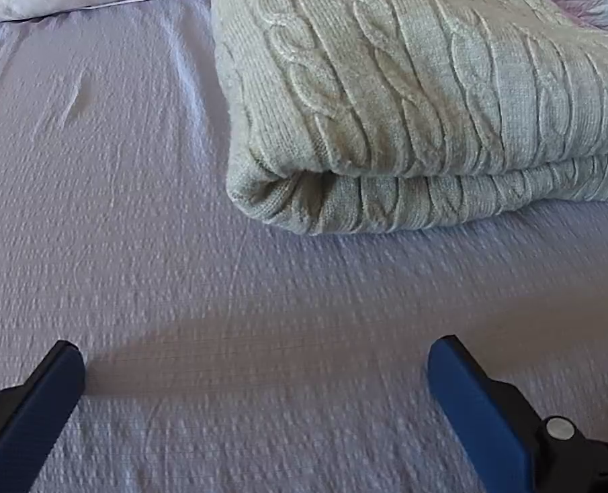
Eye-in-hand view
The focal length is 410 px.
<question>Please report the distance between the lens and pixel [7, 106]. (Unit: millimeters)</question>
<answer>Maybe 217 millimeters.</answer>
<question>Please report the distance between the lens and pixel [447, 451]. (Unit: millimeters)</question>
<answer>Maybe 125 millimeters.</answer>
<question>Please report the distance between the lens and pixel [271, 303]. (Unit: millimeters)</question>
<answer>Maybe 154 millimeters.</answer>
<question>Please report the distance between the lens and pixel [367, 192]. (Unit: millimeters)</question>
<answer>Maybe 154 millimeters.</answer>
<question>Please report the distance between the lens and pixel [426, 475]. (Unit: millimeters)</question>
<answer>Maybe 120 millimeters.</answer>
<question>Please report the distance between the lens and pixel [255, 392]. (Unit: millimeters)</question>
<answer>Maybe 133 millimeters.</answer>
